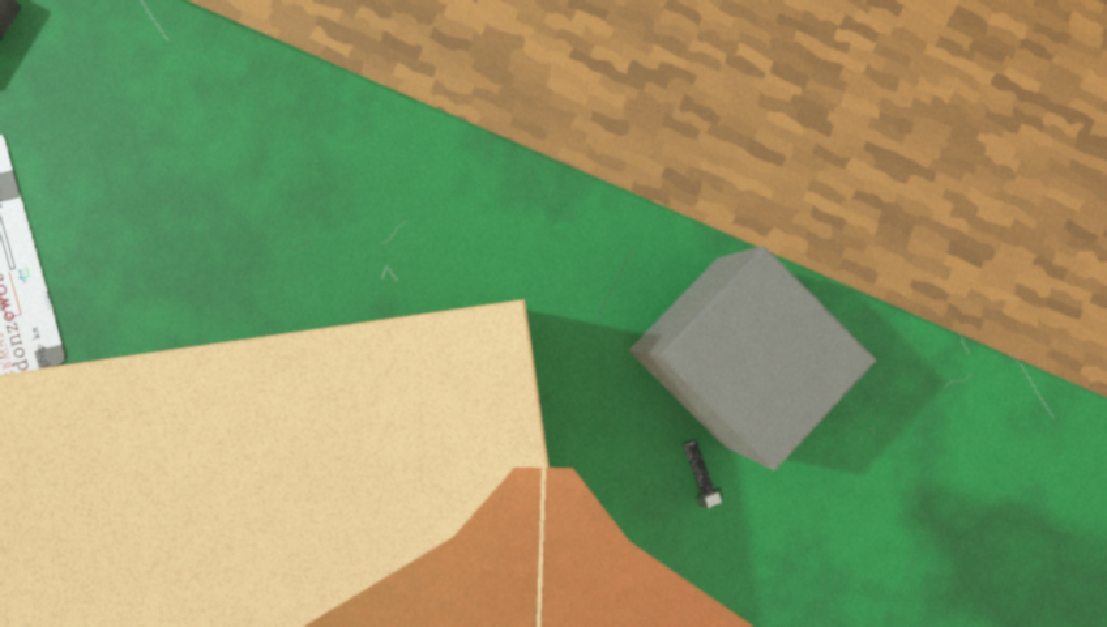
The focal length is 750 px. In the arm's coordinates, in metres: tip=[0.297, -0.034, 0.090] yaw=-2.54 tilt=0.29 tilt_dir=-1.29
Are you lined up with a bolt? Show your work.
Bolt: at (701, 477)
Spot straight below the gripper: (521, 444)
Gap right in the picture ≈ 0.074 m
Gap up in the picture ≈ -0.022 m
Picture right, in the arm's axes = (cos(yaw), sin(yaw)) = (cos(-2.54), sin(-2.54)) = (-0.824, -0.566)
Picture up, in the arm's axes = (-sin(yaw), cos(yaw)) = (0.566, -0.824)
Move = gap right × picture right + gap up × picture up = 0.074 × (-0.824, -0.566) + (-0.022) × (0.566, -0.824) = (-0.073, -0.024) m
New position = tip + move = (0.297, -0.034) + (-0.073, -0.024) = (0.224, -0.058) m
Length of the move = √((-0.073)² + (-0.024)²) = 0.077 m
Lined up (within 0.02 m)? 0.077 ≥ 0.02, so no
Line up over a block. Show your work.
Block: at (753, 355)
Spot straight below the gripper: (521, 444)
Gap right in the picture ≈ 0.076 m
Gap up in the picture ≈ 0.026 m
Picture right, in the arm's axes = (cos(yaw), sin(yaw)) = (cos(-2.54), sin(-2.54)) = (-0.824, -0.566)
Picture up, in the arm's axes = (-sin(yaw), cos(yaw)) = (0.566, -0.824)
Move = gap right × picture right + gap up × picture up = 0.076 × (-0.824, -0.566) + 0.026 × (0.566, -0.824) = (-0.048, -0.064) m
New position = tip + move = (0.297, -0.034) + (-0.048, -0.064) = (0.249, -0.098) m
Length of the move = √((-0.048)² + (-0.064)²) = 0.080 m
Already lined up (within 0.02 m)? 0.080 ≥ 0.02, so no
